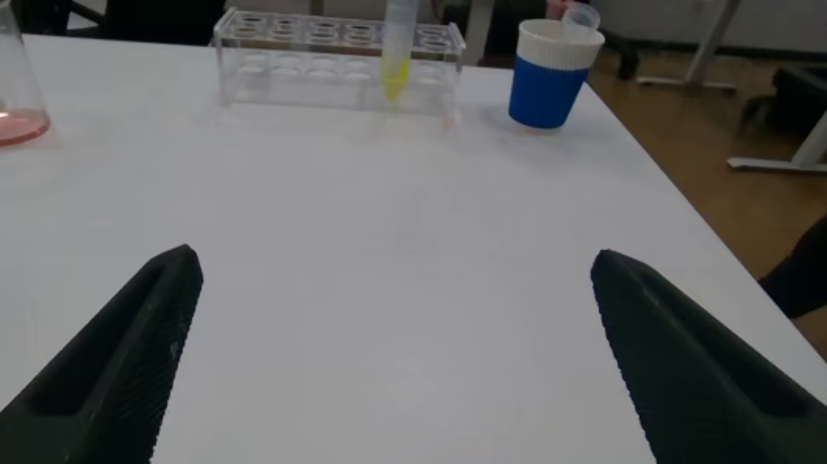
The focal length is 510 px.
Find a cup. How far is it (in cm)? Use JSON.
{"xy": [558, 53], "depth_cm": 46.1}
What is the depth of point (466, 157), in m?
0.47
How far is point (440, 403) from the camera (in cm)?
27.0
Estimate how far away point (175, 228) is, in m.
0.36
